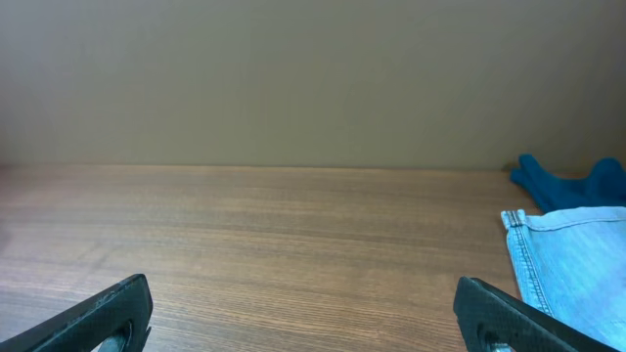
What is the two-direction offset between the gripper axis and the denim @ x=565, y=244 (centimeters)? It's 30 cm to the right and 15 cm down.
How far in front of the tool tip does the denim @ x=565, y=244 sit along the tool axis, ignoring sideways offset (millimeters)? Still 229 mm.
